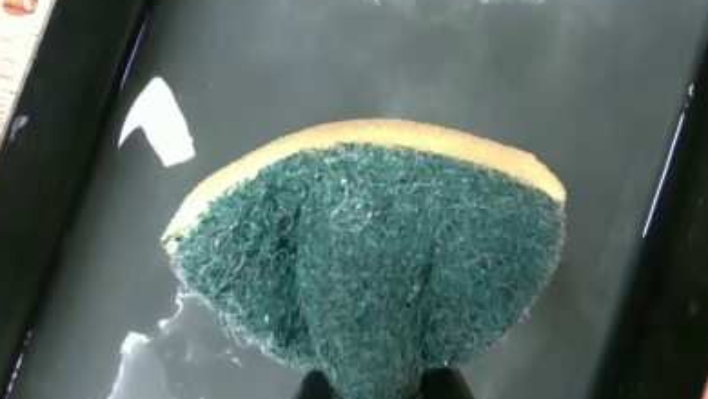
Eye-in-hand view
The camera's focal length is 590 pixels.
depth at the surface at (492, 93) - 0.18 m
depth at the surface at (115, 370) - 0.19 m
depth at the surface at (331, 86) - 0.18 m
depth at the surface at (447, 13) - 0.18 m
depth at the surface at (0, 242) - 0.15 m
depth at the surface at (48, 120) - 0.15 m
